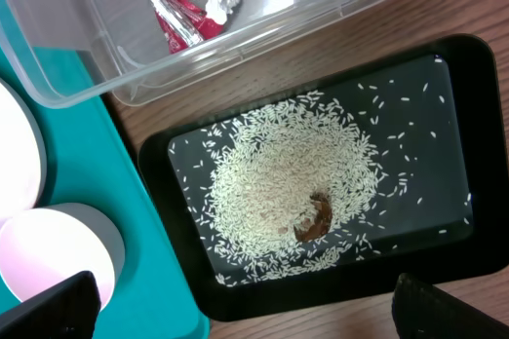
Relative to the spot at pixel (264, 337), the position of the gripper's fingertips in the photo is higher.
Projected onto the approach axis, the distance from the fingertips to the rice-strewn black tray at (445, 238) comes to 16.6 cm.
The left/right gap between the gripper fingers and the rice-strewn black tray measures 18.3 cm right.
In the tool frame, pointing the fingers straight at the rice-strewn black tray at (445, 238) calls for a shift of 18.3 cm right and 10.1 cm down.
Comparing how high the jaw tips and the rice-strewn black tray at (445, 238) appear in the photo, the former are lower.
